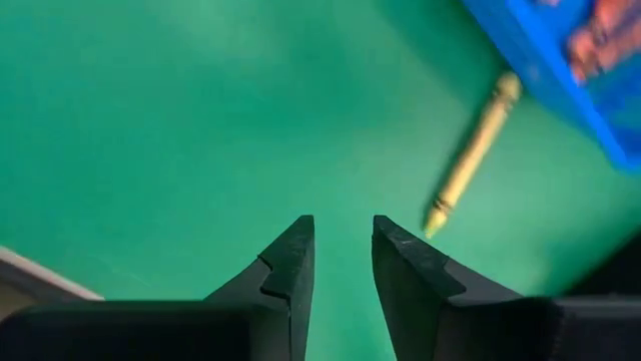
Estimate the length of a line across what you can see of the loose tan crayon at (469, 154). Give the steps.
Actual span ≈ 1.3 cm
Edge pixels: (458, 148), (481, 160)
Span in the image = √((481 − 458)² + (160 − 148)²) = 26 px
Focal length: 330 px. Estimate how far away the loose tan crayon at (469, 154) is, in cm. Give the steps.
Distance = focal length × actual span / span in the image = 330 × 1.3 / 26 = 16.5 cm
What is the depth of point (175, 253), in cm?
19.1
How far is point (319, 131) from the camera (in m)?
0.166
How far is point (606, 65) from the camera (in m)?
0.144
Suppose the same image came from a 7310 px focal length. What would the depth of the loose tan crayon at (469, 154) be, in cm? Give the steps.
Distance = focal length × actual span / span in the image = 7310 × 1.3 / 26 = 365.5 cm
